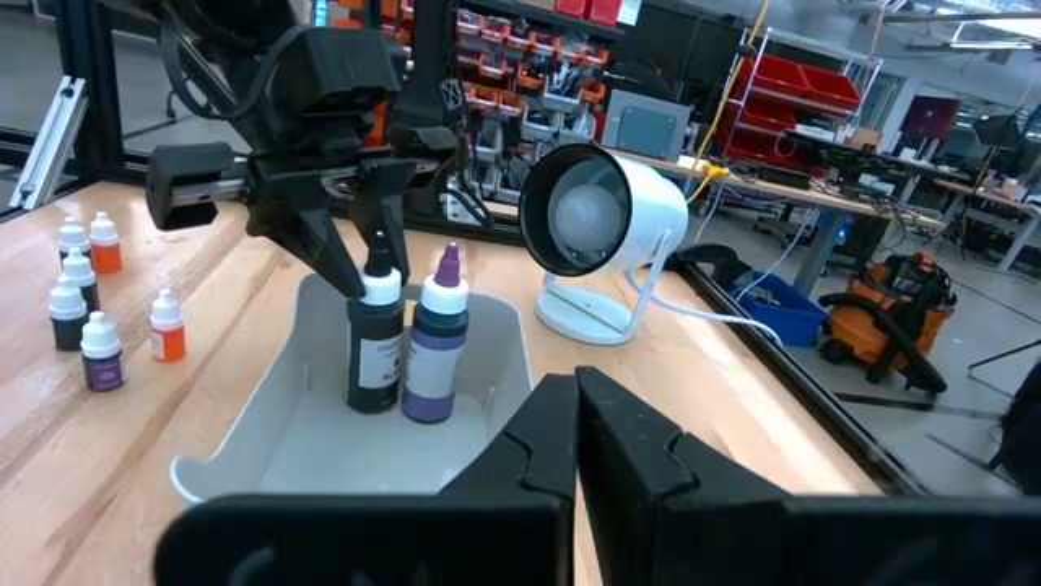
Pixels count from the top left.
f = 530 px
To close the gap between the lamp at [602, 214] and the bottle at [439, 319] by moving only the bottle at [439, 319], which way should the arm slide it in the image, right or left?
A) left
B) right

B

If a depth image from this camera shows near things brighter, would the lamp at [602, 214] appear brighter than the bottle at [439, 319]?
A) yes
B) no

B

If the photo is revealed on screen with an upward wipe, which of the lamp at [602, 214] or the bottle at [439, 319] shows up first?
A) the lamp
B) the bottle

B

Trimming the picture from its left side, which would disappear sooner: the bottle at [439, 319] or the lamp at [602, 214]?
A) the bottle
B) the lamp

A

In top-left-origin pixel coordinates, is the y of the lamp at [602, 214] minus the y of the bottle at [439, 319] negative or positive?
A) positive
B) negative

B

